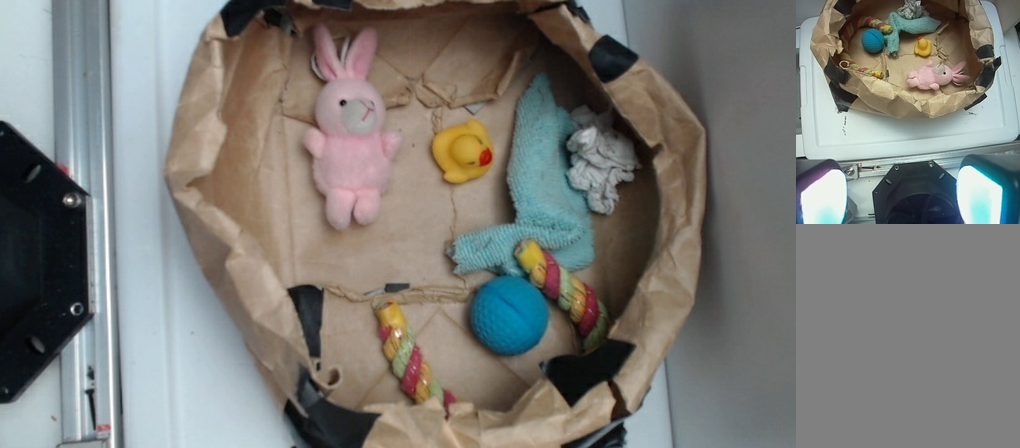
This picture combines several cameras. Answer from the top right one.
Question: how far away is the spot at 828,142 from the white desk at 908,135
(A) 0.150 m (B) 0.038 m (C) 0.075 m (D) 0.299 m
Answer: (A)

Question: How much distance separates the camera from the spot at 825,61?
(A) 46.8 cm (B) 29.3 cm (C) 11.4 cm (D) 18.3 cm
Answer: (D)

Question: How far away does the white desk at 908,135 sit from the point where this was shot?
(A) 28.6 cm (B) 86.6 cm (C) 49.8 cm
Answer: (A)

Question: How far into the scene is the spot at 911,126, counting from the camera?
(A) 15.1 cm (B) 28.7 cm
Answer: (B)

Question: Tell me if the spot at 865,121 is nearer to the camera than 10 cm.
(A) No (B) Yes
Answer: (A)

